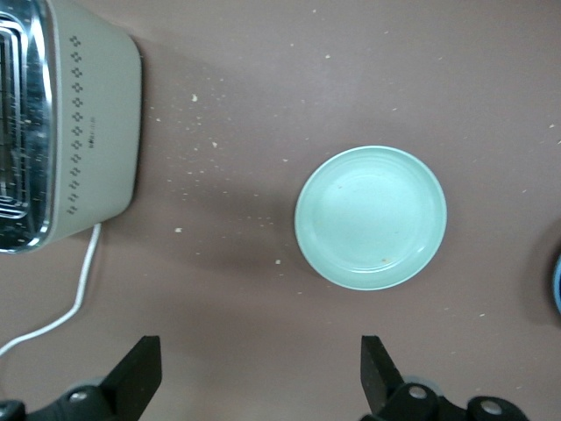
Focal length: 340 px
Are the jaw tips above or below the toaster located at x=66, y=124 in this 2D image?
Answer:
below
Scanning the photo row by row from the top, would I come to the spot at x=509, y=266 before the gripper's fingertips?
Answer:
yes
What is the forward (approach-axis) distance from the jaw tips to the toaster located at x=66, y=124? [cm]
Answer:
15.0
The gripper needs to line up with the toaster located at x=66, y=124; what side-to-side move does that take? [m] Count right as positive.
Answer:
-0.185
